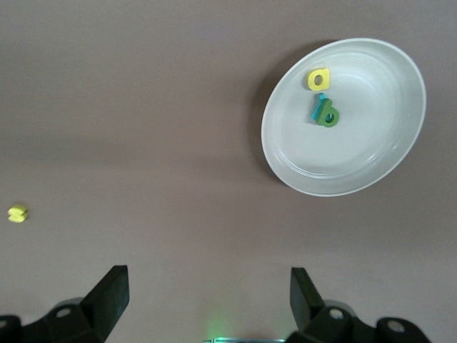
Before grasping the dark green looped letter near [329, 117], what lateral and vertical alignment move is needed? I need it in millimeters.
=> right 137, up 107
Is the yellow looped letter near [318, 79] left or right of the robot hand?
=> right
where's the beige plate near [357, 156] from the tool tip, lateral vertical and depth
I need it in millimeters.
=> right 187, up 56, forward 219
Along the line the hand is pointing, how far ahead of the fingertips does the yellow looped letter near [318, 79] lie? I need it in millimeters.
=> 178
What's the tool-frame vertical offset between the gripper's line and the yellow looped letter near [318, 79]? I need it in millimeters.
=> up 150
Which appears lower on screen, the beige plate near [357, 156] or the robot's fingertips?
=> the robot's fingertips
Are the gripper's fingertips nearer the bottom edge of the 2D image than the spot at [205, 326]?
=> no
